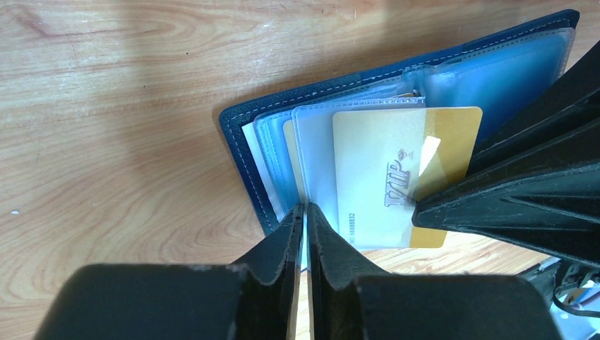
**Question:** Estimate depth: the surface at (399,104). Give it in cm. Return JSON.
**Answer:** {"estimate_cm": 11.3}

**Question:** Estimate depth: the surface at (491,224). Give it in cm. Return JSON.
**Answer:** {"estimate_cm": 12.9}

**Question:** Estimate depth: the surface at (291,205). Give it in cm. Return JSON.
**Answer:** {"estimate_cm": 14.4}

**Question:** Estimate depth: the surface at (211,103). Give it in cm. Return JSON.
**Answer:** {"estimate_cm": 11.7}

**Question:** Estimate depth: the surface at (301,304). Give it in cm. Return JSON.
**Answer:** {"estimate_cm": 19.5}

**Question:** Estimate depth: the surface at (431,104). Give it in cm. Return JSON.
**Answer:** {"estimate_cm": 12.6}

